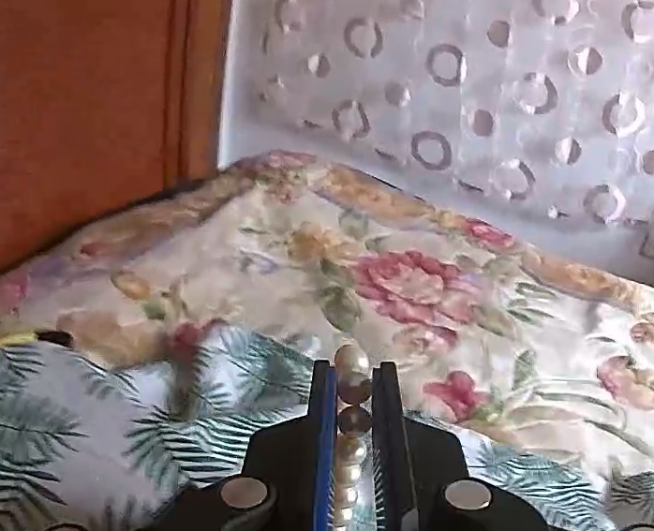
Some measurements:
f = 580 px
> The point at 456,494 closer than the point at 445,333? (Y/N)
Y
> Range to the point at 513,102? Use a full sentence.
The camera's distance to the point at 513,102 comes out to 72.7 inches.
> What depth does the camera see the point at 134,430 at? Use a full sentence.
Relative to the camera, the point at 134,430 sits at a depth of 15.3 inches.
> The point at 513,102 from the point at 403,231, distance? Use a full sentence.
The point at 403,231 lies at a distance from the point at 513,102 of about 33.6 inches.
> Does the point at 403,231 appear deeper in the image than the point at 639,457? (Y/N)
Y
> In this picture, how far from the camera is the point at 607,432? Use a full sentence.
From the look of it, the point at 607,432 is 31.9 inches from the camera.
